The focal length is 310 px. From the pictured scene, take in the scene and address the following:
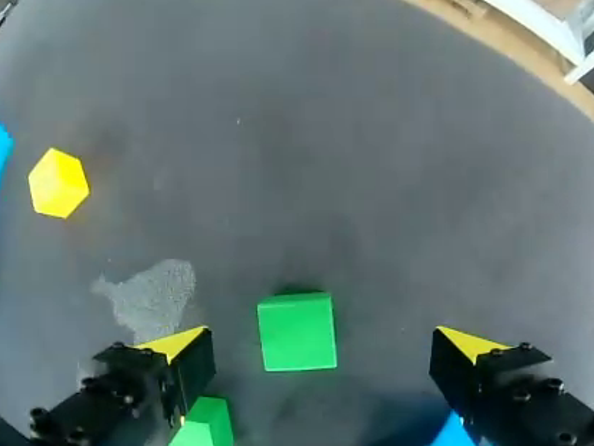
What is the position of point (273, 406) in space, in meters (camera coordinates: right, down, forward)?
(-0.014, 0.095, 0.137)

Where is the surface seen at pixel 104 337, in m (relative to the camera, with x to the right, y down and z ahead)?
(-0.123, 0.070, 0.153)

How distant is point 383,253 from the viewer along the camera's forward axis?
0.141 m

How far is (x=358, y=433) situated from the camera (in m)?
0.130

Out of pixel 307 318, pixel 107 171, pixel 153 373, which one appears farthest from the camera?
pixel 107 171

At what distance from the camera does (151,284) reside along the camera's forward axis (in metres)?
0.152

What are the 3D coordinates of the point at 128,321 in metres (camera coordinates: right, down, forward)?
(-0.100, 0.056, 0.152)

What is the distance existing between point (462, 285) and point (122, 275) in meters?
0.186

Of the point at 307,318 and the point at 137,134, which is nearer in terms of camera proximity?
the point at 307,318

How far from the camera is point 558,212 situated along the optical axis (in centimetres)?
13.1

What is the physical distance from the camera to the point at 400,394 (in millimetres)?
131

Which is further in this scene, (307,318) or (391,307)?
(391,307)

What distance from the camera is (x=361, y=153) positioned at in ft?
0.485

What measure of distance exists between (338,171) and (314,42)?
8.5 cm

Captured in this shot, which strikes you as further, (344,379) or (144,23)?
(144,23)

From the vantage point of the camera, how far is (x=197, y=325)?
14.7 cm

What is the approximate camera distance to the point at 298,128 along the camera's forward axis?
6.03 inches

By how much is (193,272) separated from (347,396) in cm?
10.0

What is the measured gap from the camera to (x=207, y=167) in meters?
0.156

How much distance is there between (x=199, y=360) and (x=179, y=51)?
18.5 cm

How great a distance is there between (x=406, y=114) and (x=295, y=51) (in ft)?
0.247

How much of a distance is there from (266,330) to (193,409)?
0.067 m

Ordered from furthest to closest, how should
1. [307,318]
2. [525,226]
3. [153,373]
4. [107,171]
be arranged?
[107,171], [525,226], [307,318], [153,373]
